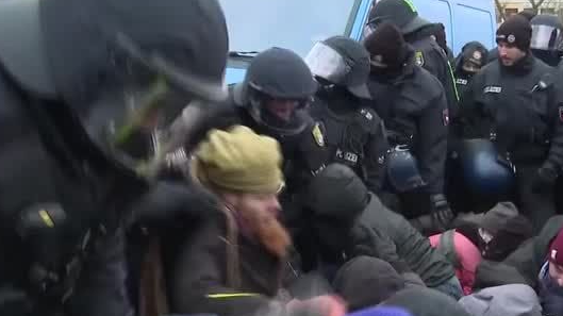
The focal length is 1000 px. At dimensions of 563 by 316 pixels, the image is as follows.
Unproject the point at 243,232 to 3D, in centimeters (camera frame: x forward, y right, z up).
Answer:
(265, -10, -20)

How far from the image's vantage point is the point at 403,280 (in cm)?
336

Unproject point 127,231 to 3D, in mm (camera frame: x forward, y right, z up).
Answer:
(2369, -369, -176)

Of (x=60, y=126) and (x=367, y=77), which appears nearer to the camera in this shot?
(x=60, y=126)

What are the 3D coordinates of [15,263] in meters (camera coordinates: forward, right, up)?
(1.59, -0.43, -0.17)

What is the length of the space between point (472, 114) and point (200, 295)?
4092mm

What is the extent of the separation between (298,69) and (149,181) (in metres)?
1.89

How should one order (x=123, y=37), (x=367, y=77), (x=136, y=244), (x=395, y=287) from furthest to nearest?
(x=367, y=77)
(x=395, y=287)
(x=136, y=244)
(x=123, y=37)

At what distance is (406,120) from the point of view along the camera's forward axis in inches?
220

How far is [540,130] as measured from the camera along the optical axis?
572 cm

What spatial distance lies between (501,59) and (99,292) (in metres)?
4.42

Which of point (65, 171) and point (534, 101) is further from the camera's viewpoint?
point (534, 101)

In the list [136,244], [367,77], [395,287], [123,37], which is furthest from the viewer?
[367,77]

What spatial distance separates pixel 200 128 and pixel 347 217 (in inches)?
52.2

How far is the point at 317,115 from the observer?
16.1 feet

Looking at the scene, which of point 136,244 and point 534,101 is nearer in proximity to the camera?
point 136,244

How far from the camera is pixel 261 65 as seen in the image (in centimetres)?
366

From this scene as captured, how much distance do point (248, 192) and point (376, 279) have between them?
0.69 m

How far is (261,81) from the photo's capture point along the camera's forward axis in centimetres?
364

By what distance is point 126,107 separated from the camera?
1494 millimetres

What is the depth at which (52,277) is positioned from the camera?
168 centimetres

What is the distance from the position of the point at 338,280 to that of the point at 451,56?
176 inches

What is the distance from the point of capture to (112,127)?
4.94 ft
